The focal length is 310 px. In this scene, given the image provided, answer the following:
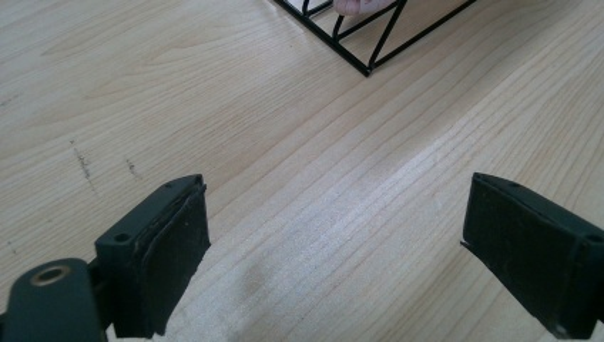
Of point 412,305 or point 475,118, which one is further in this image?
point 475,118

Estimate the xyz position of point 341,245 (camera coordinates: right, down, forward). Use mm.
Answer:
(18, 35, 144)

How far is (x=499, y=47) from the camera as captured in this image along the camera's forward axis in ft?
0.64

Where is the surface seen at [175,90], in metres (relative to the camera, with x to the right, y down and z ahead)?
(-0.077, -0.049, 0.188)

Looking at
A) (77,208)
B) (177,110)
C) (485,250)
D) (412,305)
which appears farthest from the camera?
(177,110)

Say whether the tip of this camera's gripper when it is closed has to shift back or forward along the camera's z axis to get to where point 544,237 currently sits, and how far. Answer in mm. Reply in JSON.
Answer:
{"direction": "back", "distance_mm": 56}

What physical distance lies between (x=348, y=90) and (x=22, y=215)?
0.610ft

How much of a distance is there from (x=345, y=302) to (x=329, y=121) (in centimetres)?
9.4

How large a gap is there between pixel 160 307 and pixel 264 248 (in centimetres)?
7.5

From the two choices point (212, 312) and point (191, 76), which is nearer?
point (212, 312)

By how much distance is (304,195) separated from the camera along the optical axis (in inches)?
6.13

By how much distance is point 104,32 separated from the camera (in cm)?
21.3

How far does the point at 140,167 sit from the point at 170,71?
6.7 cm

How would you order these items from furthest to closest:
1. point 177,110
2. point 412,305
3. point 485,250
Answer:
point 177,110
point 412,305
point 485,250

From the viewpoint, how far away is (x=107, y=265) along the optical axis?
64 millimetres

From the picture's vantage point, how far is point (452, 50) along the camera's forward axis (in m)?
0.20

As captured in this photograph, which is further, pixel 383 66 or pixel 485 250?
pixel 383 66

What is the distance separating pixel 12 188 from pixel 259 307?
147mm

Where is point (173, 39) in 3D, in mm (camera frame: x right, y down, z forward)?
(-87, -89, 208)

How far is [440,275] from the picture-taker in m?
0.14

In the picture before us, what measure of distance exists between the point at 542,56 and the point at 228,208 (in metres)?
0.21

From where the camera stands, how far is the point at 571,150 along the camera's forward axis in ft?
0.53

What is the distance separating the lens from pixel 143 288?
65mm

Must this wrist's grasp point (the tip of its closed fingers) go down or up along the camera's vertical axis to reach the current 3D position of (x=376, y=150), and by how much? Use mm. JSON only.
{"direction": "up", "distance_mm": 19}

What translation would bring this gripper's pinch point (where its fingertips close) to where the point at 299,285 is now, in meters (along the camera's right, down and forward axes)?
(-0.011, 0.043, 0.024)

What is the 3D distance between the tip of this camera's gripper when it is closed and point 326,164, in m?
0.05

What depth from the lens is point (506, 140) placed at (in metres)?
0.17
